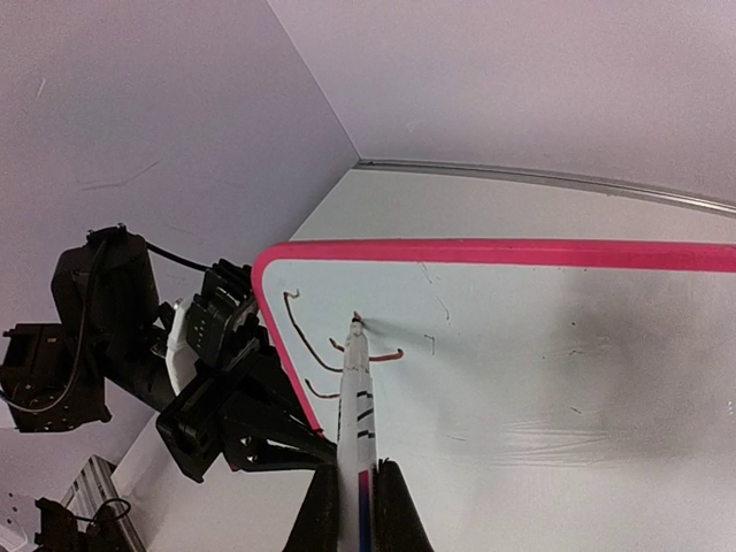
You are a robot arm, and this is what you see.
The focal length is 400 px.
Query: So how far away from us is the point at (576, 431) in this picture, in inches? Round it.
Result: 5 in.
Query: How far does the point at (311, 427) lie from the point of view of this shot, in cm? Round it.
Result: Depth: 21 cm.
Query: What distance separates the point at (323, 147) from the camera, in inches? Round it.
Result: Roughly 29 in from the viewpoint.
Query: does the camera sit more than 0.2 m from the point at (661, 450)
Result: No.
